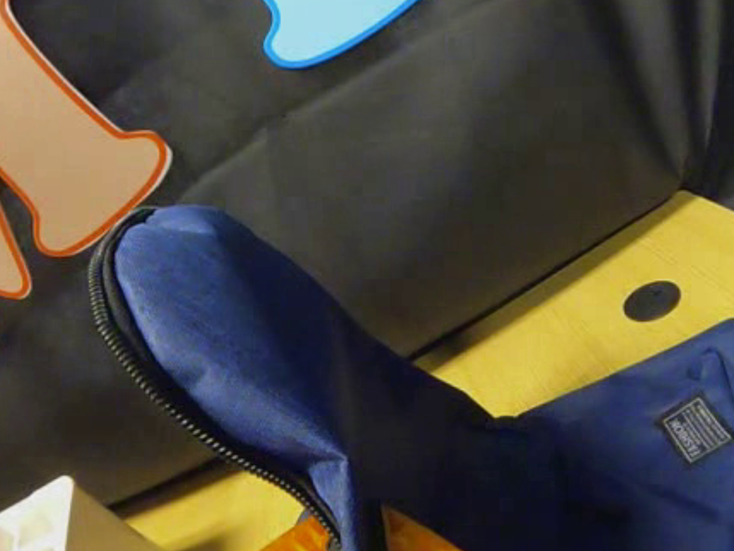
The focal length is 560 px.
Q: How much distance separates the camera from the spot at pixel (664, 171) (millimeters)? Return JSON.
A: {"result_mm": 493}
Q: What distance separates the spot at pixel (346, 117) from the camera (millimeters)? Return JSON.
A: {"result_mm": 425}
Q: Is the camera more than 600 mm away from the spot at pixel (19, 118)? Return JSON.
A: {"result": false}
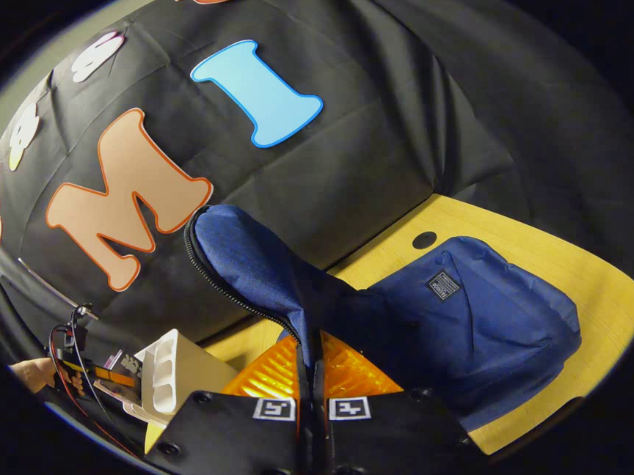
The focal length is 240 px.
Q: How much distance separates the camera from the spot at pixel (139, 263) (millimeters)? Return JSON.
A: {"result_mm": 411}
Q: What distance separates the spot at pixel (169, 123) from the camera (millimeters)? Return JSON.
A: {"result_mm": 339}
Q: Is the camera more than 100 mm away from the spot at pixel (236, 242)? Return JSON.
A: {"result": true}
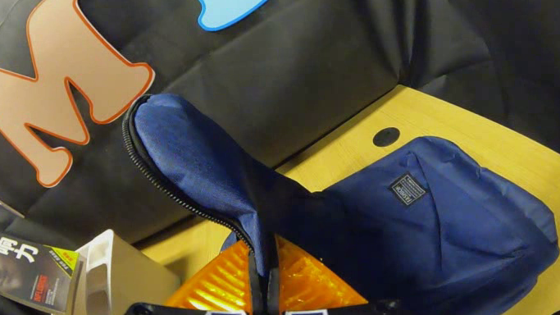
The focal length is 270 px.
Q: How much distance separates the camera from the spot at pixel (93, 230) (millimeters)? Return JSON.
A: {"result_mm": 509}
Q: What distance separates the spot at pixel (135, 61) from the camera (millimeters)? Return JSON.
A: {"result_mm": 367}
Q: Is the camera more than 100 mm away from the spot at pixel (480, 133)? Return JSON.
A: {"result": true}
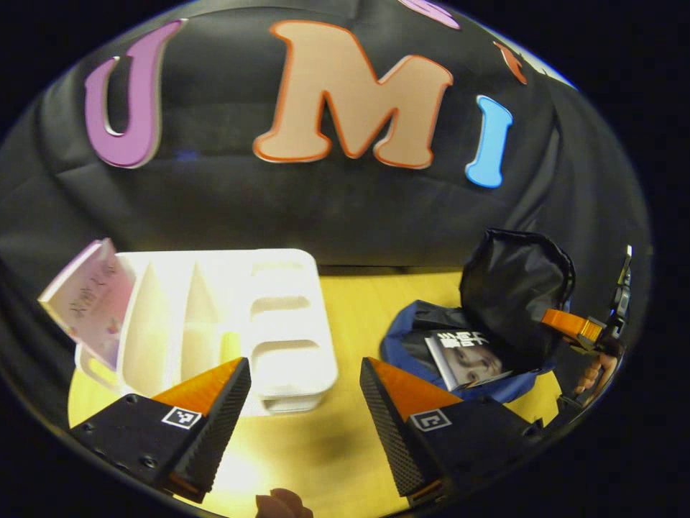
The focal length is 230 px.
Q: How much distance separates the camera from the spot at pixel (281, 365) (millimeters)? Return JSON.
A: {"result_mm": 220}
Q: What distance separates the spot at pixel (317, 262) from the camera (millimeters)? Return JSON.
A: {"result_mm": 540}
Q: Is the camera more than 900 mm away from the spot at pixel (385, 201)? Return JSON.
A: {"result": false}
